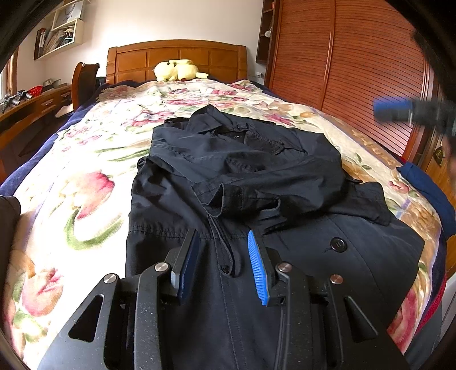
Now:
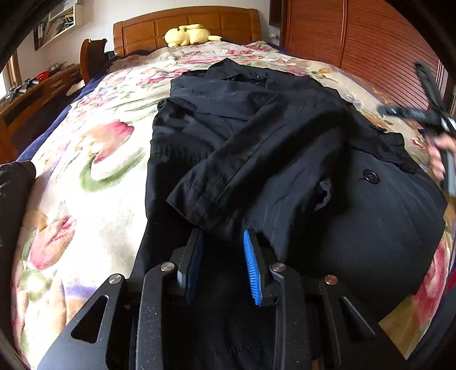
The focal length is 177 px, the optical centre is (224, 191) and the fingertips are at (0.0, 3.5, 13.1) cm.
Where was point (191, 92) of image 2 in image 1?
[170, 149]
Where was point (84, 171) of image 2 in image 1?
[68, 227]
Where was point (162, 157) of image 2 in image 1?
[138, 235]
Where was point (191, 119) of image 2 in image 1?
[168, 185]
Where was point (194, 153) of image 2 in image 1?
[169, 229]
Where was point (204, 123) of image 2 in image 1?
[180, 193]
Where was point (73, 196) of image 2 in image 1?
[59, 249]
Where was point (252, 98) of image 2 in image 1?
[228, 163]
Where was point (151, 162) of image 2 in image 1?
[129, 240]
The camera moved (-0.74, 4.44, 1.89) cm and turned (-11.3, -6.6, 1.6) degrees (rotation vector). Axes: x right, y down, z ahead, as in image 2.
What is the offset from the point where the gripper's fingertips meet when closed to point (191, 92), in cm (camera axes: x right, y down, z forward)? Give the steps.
In image 1: (170, 149)
Lens distortion: too large to triangulate
Depth ≈ 27.8 cm
Right of the camera ≈ -5.9 cm
Down from the camera ≈ -17.9 cm
From the fingertips = (right, down, depth) - fingertips = (-5.9, -17.9, 27.8) - (0.0, 3.5, 13.1) = (-5.9, -21.4, 14.7) cm
Between the fingers? no
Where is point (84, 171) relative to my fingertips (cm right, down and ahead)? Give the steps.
In image 1: (68, 227)
Lens distortion: too large to triangulate
Depth ≈ 18.2 cm
Right of the camera ≈ -18.8 cm
Down from the camera ≈ -2.6 cm
From the fingertips = (right, down, depth) - fingertips = (-18.8, -2.6, 18.2) - (0.0, 3.5, 13.1) = (-18.8, -6.1, 5.1) cm
Between the fingers? no
